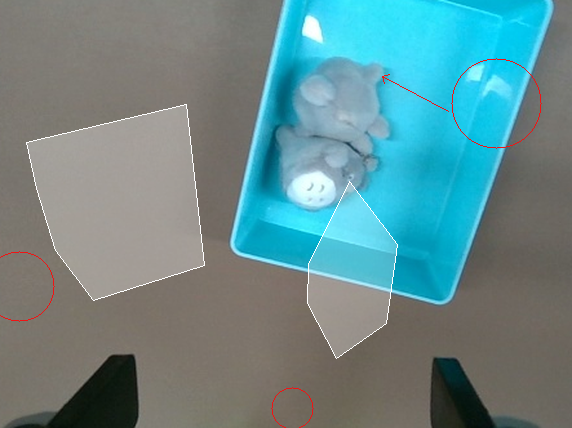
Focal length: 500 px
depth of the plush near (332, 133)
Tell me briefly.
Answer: Approximately 53.6 centimetres.
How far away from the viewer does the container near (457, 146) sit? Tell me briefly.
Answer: I'd estimate 58.1 centimetres.
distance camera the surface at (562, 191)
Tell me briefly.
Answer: It's roughly 58.4 centimetres from the lens.
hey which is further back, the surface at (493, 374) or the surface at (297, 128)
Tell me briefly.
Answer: The surface at (493, 374) is deeper.
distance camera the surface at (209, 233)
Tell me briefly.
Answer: Estimated at 63.7 centimetres.
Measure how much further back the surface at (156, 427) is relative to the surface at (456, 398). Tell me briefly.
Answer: Depth difference is 60.0 centimetres.
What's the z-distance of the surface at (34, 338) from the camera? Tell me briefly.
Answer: 69.9 centimetres or so.
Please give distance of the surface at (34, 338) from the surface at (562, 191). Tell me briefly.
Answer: Around 71.1 centimetres, point to point.
